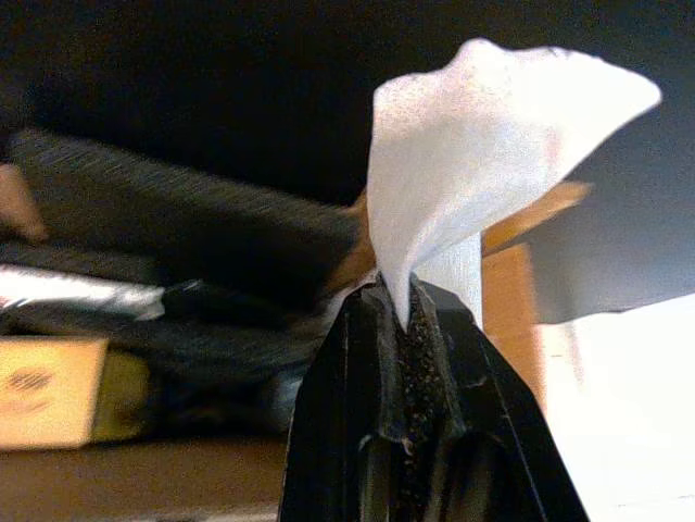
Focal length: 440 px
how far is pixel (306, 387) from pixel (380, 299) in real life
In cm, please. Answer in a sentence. It's about 2.1 centimetres.
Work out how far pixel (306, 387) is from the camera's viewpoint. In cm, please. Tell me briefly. Looks like 6.4 centimetres.
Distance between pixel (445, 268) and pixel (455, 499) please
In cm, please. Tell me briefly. approx 4.6 centimetres
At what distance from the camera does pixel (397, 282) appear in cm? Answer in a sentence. I'd say 7.9 centimetres.
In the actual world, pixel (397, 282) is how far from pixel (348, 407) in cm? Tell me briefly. approx 2.6 centimetres
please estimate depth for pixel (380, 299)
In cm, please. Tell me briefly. Roughly 7.8 centimetres from the viewpoint.
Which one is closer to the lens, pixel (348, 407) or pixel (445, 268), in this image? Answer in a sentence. Pixel (348, 407) is closer to the camera.
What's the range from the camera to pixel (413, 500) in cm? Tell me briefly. About 6.1 centimetres from the camera.
